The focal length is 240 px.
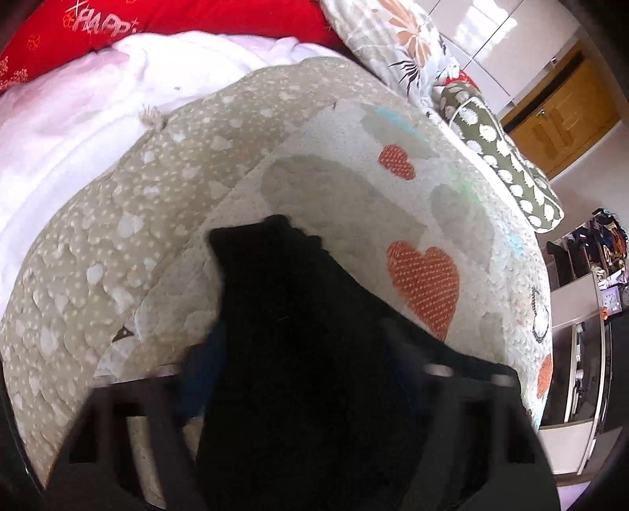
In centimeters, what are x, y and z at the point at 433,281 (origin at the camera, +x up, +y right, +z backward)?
(-2.1, 11.5, -19.0)

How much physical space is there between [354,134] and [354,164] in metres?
0.042

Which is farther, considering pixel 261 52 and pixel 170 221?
pixel 261 52

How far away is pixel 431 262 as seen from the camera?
198mm

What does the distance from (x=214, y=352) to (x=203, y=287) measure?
0.166ft

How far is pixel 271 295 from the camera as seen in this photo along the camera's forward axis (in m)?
0.136

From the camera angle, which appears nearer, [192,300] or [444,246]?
[192,300]

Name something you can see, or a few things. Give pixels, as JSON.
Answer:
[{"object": "white blanket", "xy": [79, 98]}, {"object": "red pillow", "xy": [117, 23]}]

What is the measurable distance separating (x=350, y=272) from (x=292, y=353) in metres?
0.070

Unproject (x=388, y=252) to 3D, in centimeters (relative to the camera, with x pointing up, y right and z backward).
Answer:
(0.4, 6.8, -18.3)

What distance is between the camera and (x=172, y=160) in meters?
0.148

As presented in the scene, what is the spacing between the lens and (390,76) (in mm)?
309

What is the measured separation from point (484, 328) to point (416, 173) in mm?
185

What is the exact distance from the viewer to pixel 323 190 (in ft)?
0.601

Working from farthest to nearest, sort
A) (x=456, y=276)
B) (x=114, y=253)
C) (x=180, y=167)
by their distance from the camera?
(x=456, y=276)
(x=180, y=167)
(x=114, y=253)

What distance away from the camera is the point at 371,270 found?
6.73 inches

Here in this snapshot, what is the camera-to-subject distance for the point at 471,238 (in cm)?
23.5

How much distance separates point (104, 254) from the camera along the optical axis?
110mm
